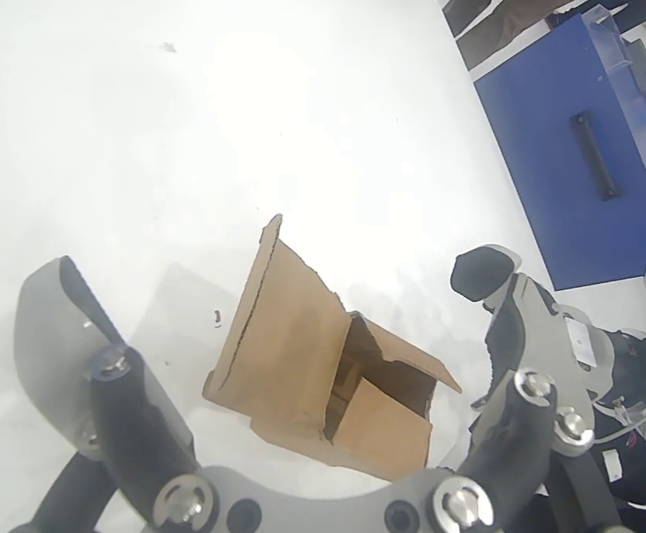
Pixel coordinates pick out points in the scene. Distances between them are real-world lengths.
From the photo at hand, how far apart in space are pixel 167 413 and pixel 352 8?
493 mm

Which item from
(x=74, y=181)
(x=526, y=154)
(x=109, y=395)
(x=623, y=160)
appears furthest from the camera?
(x=526, y=154)

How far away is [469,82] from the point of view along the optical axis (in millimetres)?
566

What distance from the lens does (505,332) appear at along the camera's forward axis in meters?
0.106

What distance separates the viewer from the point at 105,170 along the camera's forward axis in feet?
0.764

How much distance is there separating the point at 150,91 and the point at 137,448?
0.881 ft

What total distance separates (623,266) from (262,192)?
0.569 metres

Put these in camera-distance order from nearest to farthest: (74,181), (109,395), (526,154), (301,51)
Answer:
(109,395), (74,181), (301,51), (526,154)

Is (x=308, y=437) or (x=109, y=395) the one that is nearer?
(x=109, y=395)

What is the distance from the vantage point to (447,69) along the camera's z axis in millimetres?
532

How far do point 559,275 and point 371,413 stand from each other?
0.534m

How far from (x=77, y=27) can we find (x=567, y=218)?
65.2 centimetres

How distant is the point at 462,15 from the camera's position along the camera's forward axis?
48.10 inches

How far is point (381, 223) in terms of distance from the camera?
0.373m

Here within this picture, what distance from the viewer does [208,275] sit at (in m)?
0.256

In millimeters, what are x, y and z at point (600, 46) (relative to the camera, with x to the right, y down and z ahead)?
(415, -328, 521)

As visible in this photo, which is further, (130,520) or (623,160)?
(623,160)

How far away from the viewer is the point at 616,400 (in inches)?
10.83

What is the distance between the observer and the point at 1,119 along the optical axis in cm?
20.5

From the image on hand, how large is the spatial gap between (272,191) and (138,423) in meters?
0.253

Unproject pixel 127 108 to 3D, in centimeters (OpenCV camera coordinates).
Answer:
(-13.5, -10.9, 25.0)

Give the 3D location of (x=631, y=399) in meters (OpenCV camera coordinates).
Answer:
(0.236, 0.102, 0.271)

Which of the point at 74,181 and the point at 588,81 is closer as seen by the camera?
the point at 74,181
